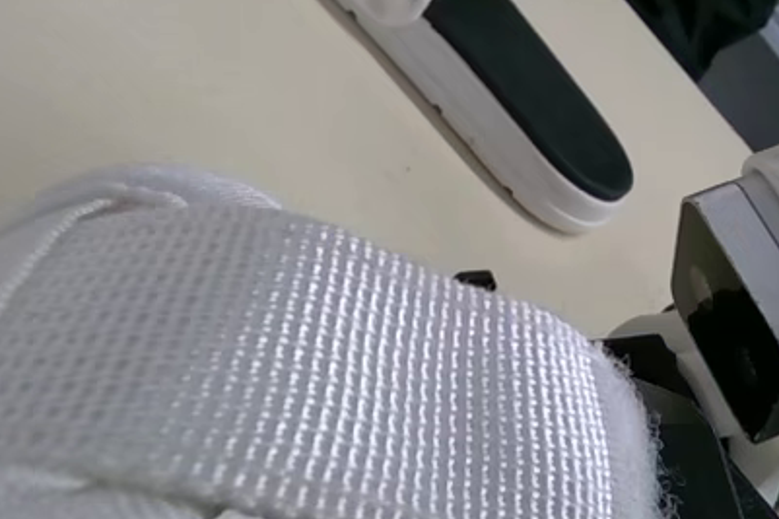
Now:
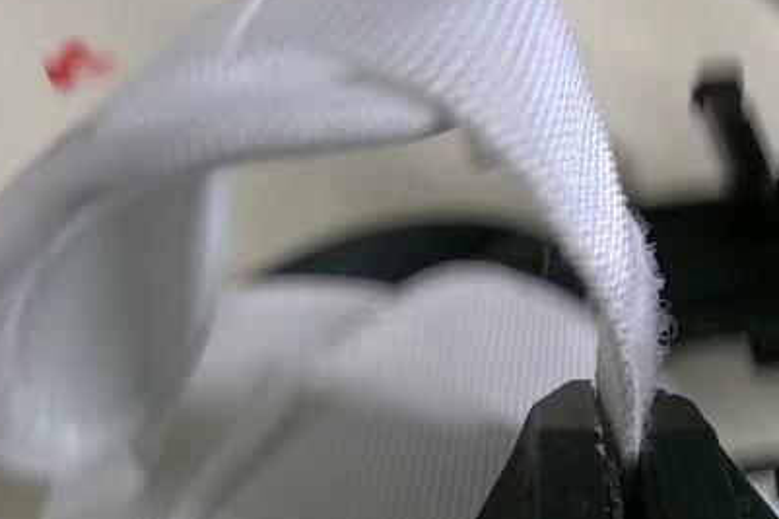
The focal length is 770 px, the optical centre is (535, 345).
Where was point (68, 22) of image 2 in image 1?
out of view
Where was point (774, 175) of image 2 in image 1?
hidden
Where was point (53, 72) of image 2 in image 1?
out of view
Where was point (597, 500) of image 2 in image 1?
on the gripper
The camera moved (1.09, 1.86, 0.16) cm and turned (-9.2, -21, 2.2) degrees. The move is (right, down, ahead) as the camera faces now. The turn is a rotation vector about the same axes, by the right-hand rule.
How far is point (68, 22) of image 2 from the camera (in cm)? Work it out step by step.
In image 1: out of view, so can't triangulate
Depth by eye ≈ 18.8 cm
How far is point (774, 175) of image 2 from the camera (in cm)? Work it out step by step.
In image 1: hidden, so can't triangulate
Depth by eye ≈ 17.8 cm
